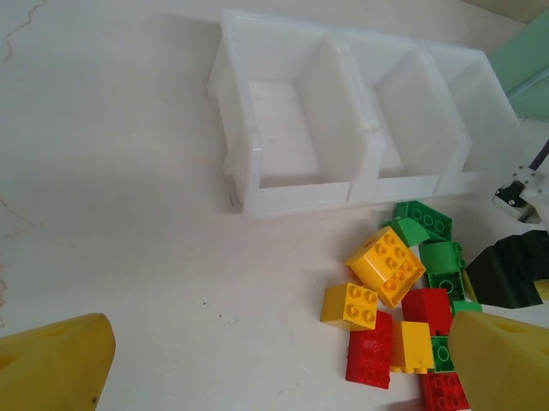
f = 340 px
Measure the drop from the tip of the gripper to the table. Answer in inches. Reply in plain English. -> The fingertips are 7.5 inches off the table.
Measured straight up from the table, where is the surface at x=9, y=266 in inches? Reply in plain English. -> The surface at x=9, y=266 is 0.0 inches above the table.
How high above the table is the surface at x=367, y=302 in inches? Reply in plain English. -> Relative to the table, the height of the surface at x=367, y=302 is 1.5 inches.
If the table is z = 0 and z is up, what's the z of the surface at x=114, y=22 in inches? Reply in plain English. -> Measured up from the table, the surface at x=114, y=22 is at 0.0 inches.
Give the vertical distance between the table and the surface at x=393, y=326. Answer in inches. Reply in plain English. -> The surface at x=393, y=326 is 0.9 inches above the table.
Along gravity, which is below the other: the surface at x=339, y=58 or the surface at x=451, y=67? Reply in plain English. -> Of the surface at x=339, y=58 and the surface at x=451, y=67, the surface at x=451, y=67 is lower.
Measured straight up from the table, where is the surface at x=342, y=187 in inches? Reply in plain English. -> Measured up from the table, the surface at x=342, y=187 is at 1.6 inches.
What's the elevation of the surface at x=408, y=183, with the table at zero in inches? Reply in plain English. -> The surface at x=408, y=183 is 1.6 inches above the table.
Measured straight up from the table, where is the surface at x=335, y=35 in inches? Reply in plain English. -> Relative to the table, the height of the surface at x=335, y=35 is 3.0 inches.
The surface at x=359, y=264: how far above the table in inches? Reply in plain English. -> Measured up from the table, the surface at x=359, y=264 is at 1.2 inches.
